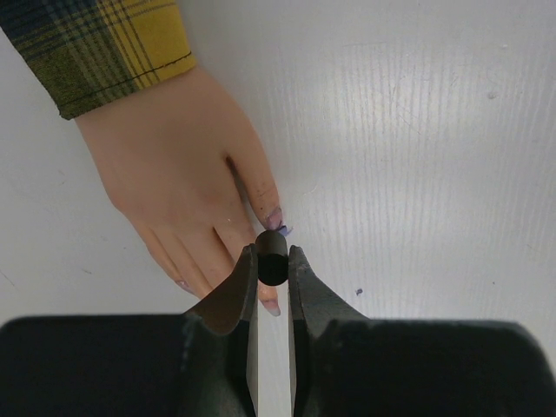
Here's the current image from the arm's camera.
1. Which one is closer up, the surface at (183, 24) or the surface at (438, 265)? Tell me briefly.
The surface at (183, 24), it seems.
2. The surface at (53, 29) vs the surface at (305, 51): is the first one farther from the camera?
No.
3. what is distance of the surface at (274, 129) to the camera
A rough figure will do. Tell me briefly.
Close to 19 centimetres.
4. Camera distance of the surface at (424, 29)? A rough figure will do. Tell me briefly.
Depth: 17 centimetres.
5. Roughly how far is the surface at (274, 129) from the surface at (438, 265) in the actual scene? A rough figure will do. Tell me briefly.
I'd say 13 centimetres.
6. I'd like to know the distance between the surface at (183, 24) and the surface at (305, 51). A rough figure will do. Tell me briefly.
About 6 centimetres, straight-line.
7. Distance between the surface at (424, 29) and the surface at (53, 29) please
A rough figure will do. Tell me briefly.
~16 centimetres
